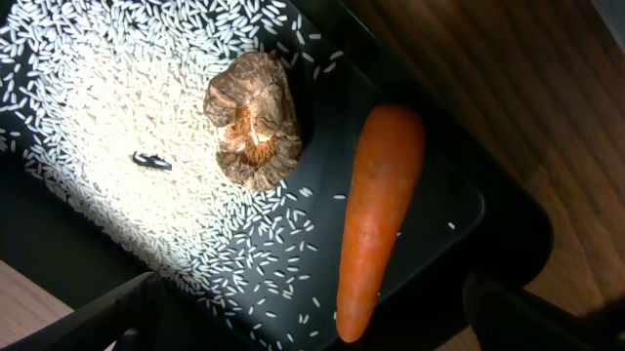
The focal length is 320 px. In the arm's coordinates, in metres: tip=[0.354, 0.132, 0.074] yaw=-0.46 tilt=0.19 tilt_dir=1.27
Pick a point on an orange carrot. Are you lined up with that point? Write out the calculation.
Orange carrot: at (392, 141)
Going straight down, the gripper lands at: (318, 197)
Offset right in the picture ~ 0.032 m
Offset up in the picture ~ 0.037 m
Picture right, in the arm's axes = (cos(yaw), sin(yaw)) = (cos(-0.46), sin(-0.46)) = (0.896, -0.444)
Picture up, in the arm's axes = (-sin(yaw), cos(yaw)) = (0.444, 0.896)
Move = offset right * picture right + offset up * picture up = 0.032 * (0.896, -0.444) + 0.037 * (0.444, 0.896) = (0.045, 0.019) m
New position = tip + move = (0.354, 0.132) + (0.045, 0.019) = (0.399, 0.151) m
Length of the move = sqrt(0.045**2 + 0.019**2) = 0.049 m
Lined up (within 0.02 m)? 0.049 >= 0.02, so no
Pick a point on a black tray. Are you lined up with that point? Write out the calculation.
Black tray: at (470, 196)
Going straight down, the gripper lands at: (318, 197)
Offset right in the picture ~ 0.082 m
Offset up in the picture ~ 0.003 m
Picture right, in the arm's axes = (cos(yaw), sin(yaw)) = (cos(-0.46), sin(-0.46)) = (0.896, -0.444)
Picture up, in the arm's axes = (-sin(yaw), cos(yaw)) = (0.444, 0.896)
Move = offset right * picture right + offset up * picture up = 0.082 * (0.896, -0.444) + 0.003 * (0.444, 0.896) = (0.075, -0.034) m
New position = tip + move = (0.354, 0.132) + (0.075, -0.034) = (0.429, 0.098) m
Length of the move = sqrt(0.075**2 + (-0.034)**2) = 0.082 m
Lined up (within 0.02 m)? 0.082 >= 0.02, so no
